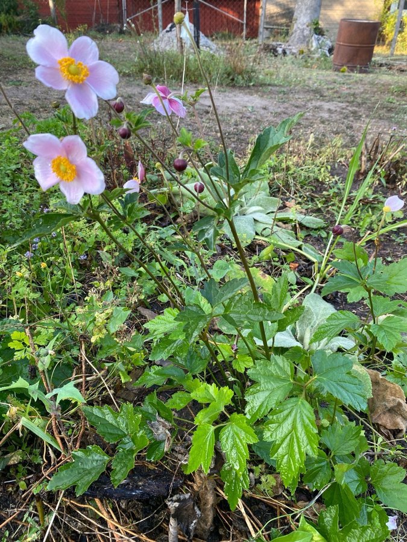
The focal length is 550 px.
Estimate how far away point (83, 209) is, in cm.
45.7
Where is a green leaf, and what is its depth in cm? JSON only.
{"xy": [292, 437], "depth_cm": 46.5}
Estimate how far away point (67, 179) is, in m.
0.42
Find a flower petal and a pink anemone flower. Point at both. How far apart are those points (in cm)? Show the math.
Flower petal: pixel (47, 46), depth: about 40.7 cm
Pink anemone flower: pixel (72, 69), depth: about 41.0 cm
Difference in the image plane: about 2.4 cm
Depth difference = 41.0 - 40.7 = 0.3 cm
Total distance = sqrt(difference in the image plane^2 + depth difference^2) = sqrt(2.4^2 + 0.3^2) = 2.4 cm
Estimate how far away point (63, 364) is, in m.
0.68
